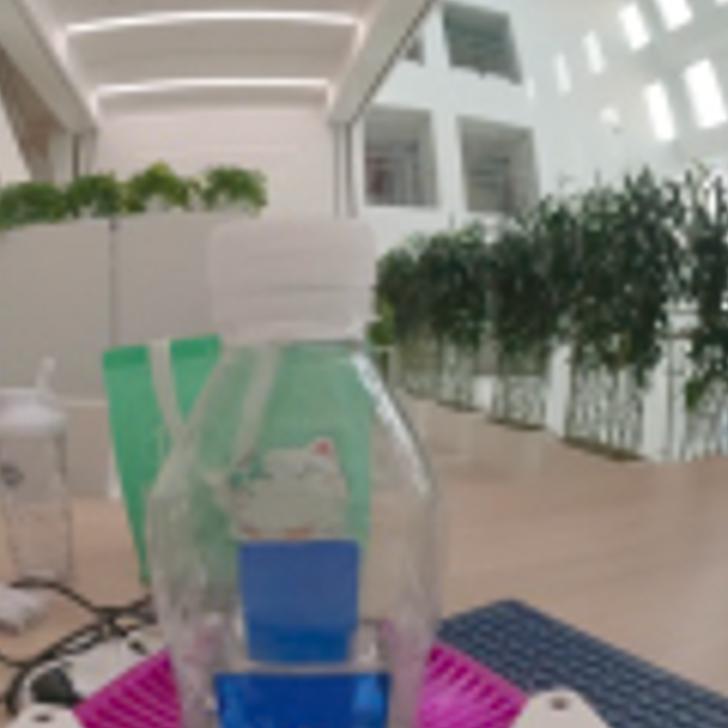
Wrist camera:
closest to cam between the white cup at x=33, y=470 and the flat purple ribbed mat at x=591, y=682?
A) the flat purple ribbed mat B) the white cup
A

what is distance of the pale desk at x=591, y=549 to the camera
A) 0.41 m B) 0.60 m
B

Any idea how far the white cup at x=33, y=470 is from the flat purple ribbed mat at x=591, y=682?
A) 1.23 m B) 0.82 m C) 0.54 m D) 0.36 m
C

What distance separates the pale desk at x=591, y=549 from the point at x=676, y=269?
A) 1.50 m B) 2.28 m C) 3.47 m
B

